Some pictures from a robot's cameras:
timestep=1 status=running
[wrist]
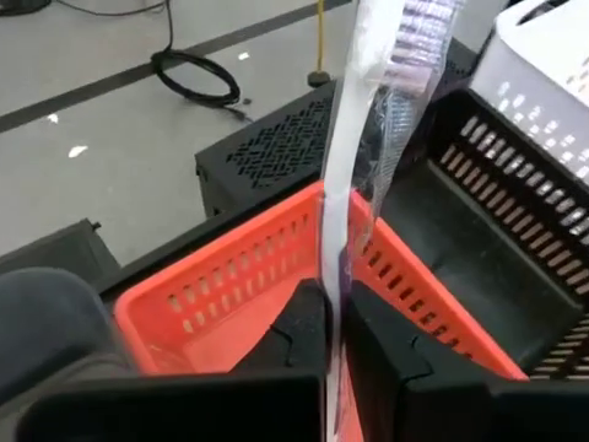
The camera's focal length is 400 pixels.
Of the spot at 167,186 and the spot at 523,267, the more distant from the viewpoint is the spot at 167,186.
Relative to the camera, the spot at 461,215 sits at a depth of 0.253 m.
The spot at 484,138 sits 0.235 m from the camera.
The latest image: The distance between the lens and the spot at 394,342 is 0.070 m.
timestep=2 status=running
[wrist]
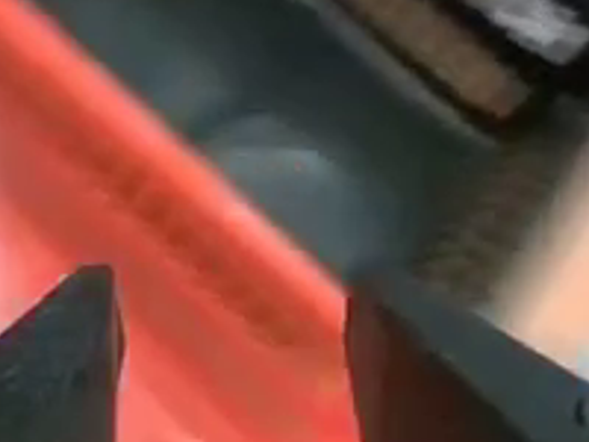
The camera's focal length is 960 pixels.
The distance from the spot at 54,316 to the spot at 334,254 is 0.156 m.
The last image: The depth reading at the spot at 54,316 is 0.088 m.
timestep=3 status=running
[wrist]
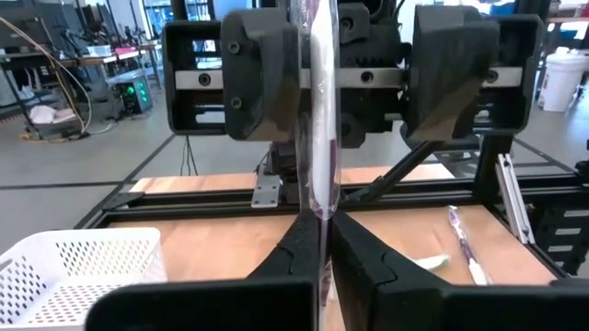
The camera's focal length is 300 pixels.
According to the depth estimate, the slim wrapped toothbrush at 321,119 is 0.097 m from the camera.
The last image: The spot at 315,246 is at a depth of 0.076 m.
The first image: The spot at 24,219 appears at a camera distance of 1.138 m.
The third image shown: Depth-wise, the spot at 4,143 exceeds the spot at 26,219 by 1.501 m.
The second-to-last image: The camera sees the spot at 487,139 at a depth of 0.263 m.
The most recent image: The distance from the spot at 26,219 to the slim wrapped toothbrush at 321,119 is 2.859 m.
